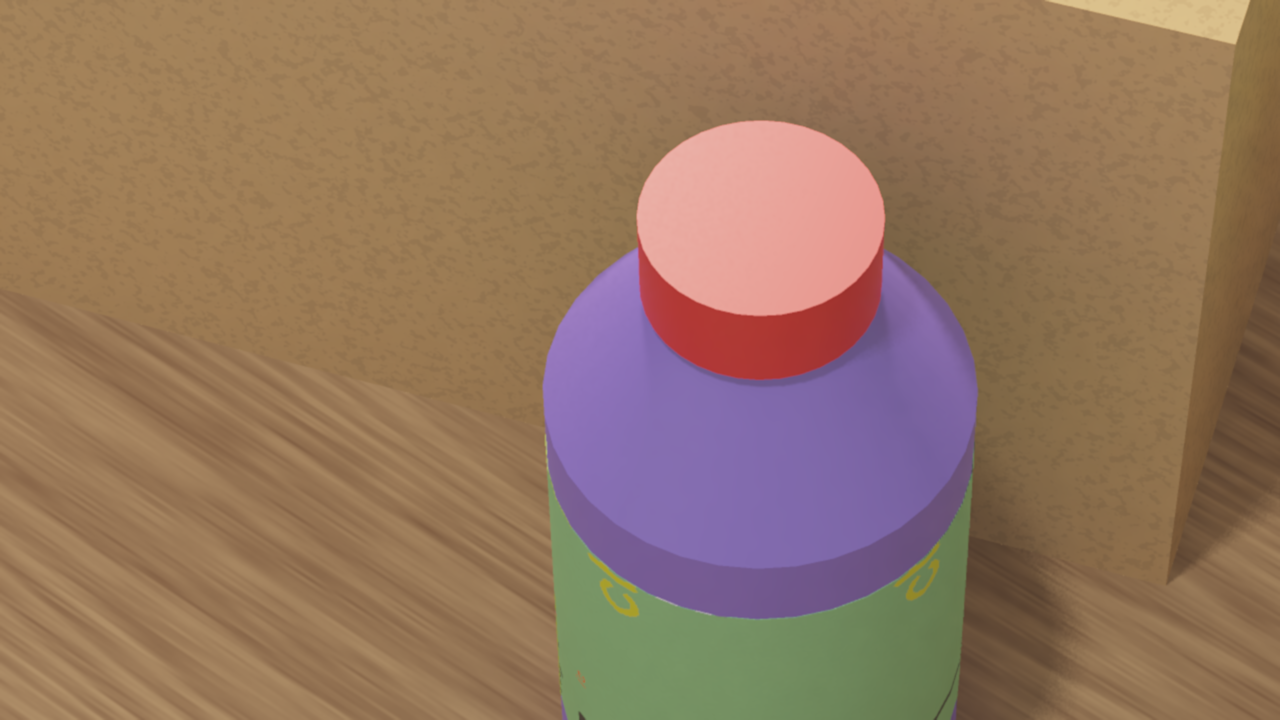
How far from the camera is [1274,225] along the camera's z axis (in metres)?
0.711

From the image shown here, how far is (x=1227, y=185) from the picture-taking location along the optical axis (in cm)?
61.9

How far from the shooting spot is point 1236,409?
2.287ft

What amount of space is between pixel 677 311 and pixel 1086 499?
116 millimetres

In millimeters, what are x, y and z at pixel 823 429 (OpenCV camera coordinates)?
(22, 9, 580)

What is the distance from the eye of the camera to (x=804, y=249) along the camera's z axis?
57.0cm

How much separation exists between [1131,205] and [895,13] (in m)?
0.042

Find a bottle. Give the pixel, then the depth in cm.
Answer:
[759,452], 58.0 cm

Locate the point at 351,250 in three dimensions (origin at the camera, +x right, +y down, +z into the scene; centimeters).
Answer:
(-4.1, -1.6, 67.7)

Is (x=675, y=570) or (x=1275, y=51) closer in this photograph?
(x=675, y=570)

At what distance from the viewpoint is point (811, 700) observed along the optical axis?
61.1cm

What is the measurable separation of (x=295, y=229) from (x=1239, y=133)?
0.141 metres

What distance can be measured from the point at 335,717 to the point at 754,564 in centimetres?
10.4

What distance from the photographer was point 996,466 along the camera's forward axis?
2.194ft

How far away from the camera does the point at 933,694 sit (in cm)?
63.2

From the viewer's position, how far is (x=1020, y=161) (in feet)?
2.012

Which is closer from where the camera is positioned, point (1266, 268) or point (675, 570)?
point (675, 570)

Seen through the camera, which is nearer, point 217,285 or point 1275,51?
point 1275,51
